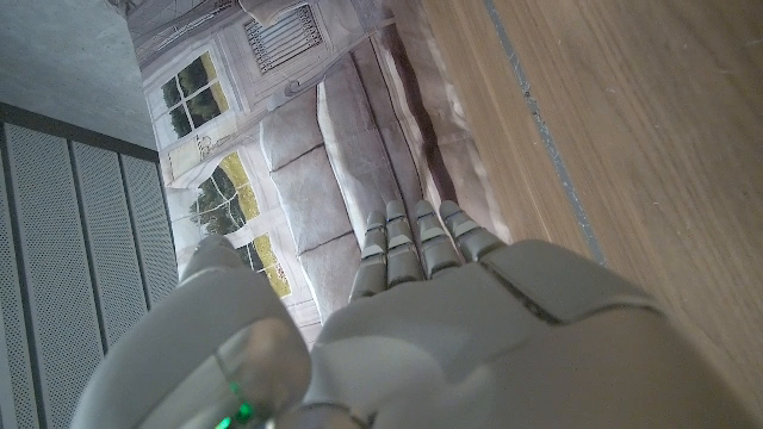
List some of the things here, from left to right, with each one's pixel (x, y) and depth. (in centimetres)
grey perforated metal panel: [117, 279]; 115.8 cm
grey perforated metal panel: [147, 205]; 136.0 cm

